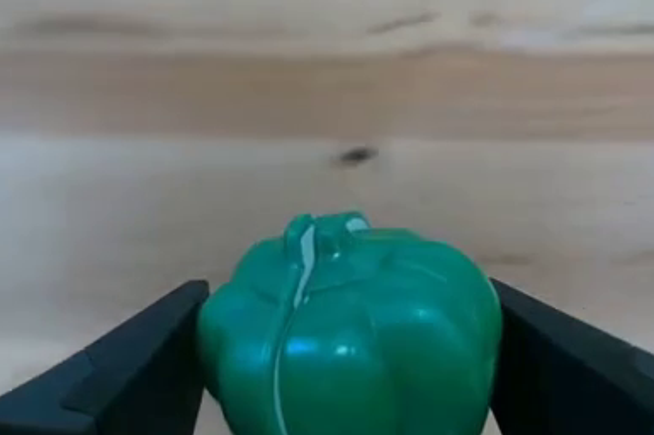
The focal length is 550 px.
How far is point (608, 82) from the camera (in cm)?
10.7
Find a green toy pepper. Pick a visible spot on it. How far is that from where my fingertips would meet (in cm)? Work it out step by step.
Where the fingertips would meet: pixel (347, 305), depth ≈ 10.9 cm
Green toy pepper: pixel (349, 327), depth ≈ 7.7 cm
Forward = object depth - fingertip depth = 7.7 - 10.9 = -3.2 cm
Right of the fingertips ≈ -0.3 cm
Down from the fingertips ≈ -0.2 cm
Total distance = sqrt(forward^2 + right^2 + down^2) = sqrt((-3.2)^2 + (-0.3)^2 + (-0.2)^2) = 3.2 cm
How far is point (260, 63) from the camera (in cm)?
10.7
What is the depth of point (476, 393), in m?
0.079
